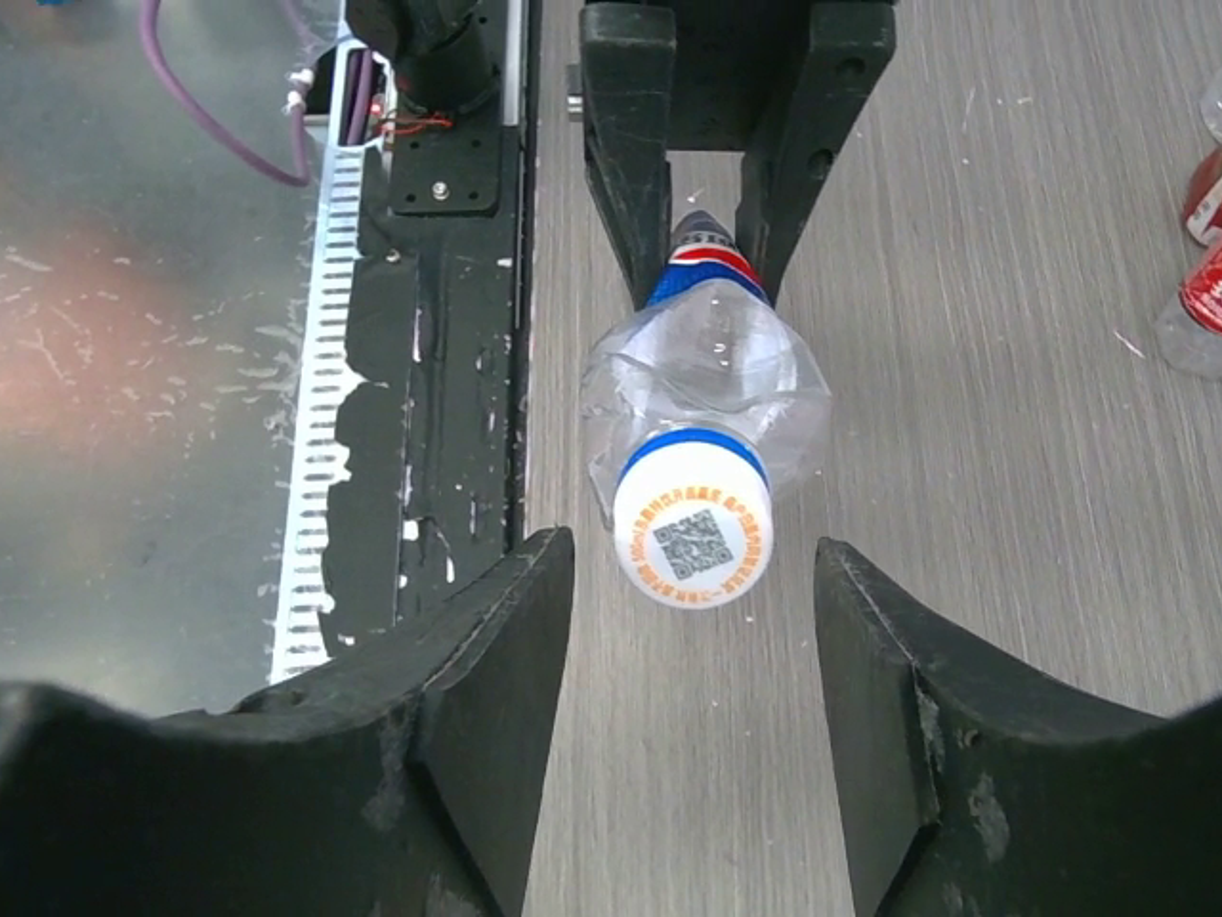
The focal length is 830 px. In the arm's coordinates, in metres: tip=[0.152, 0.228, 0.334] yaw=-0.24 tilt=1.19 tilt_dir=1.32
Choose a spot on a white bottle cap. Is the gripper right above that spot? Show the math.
White bottle cap: pixel (692, 516)
Going straight down, the gripper lands at: (688, 555)
Error right in the picture ≈ 0.001 m
Error up in the picture ≈ 0.006 m
Picture right, in the arm's axes = (cos(yaw), sin(yaw)) = (cos(-0.24), sin(-0.24)) = (0.971, -0.238)
Picture up, in the arm's axes = (-sin(yaw), cos(yaw)) = (0.238, 0.971)
Move = error right × picture right + error up × picture up = 0.001 × (0.971, -0.238) + 0.006 × (0.238, 0.971) = (0.002, 0.006) m
Goal = tip + move = (0.152, 0.228) + (0.002, 0.006) = (0.154, 0.234) m
Distance to move = √(0.002² + 0.006²) = 0.006 m
Lined up (within 0.02 m)? 0.006 < 0.02, so yes
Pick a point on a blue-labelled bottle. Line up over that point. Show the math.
Blue-labelled bottle: pixel (703, 381)
Going straight down, the gripper lands at: (688, 555)
Error right in the picture ≈ 0.003 m
Error up in the picture ≈ 0.050 m
Picture right, in the arm's axes = (cos(yaw), sin(yaw)) = (cos(-0.24), sin(-0.24)) = (0.971, -0.238)
Picture up, in the arm's axes = (-sin(yaw), cos(yaw)) = (0.238, 0.971)
Move = error right × picture right + error up × picture up = 0.003 × (0.971, -0.238) + 0.050 × (0.238, 0.971) = (0.015, 0.048) m
Goal = tip + move = (0.152, 0.228) + (0.015, 0.048) = (0.167, 0.276) m
Distance to move = √(0.015² + 0.048²) = 0.050 m
Lined up before moving (within 0.02 m)? 0.050 ≥ 0.02, so no
